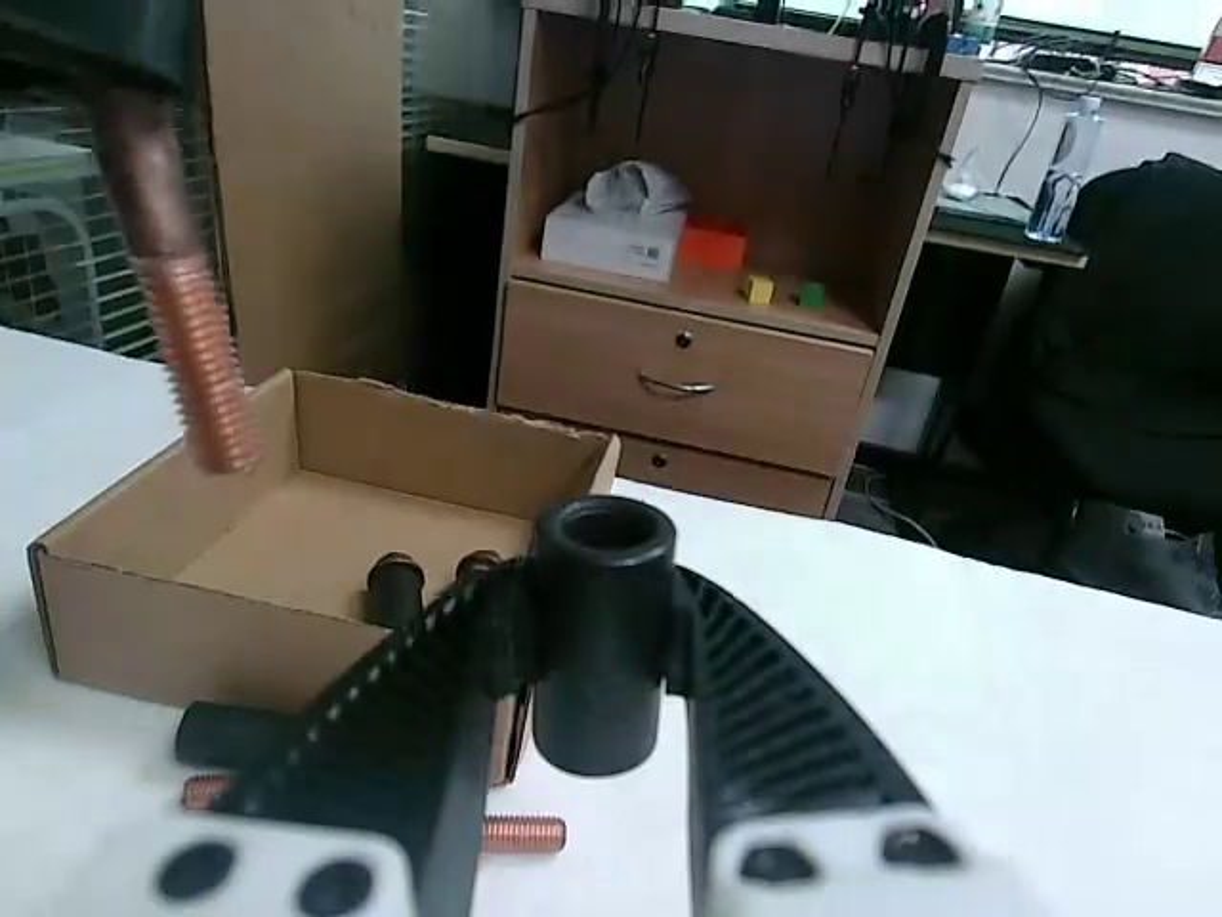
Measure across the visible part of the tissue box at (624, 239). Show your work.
Actual size ≈ 21.3 cm
Edges: (544, 227), (676, 247)
Apparent size = √((676 − 544)² + (247 − 227)²) = 134 px
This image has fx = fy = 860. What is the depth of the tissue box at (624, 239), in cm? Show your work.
Distance from the camera = focal length × actual size / apparent size = 860 × 21.3 / 134 = 136.7 cm
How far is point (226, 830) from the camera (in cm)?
7.7
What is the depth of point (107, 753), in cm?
25.4
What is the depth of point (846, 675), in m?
0.350
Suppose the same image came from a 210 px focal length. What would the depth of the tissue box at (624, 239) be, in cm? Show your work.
Distance from the camera = focal length × actual size / apparent size = 210 × 21.3 / 134 = 33.4 cm
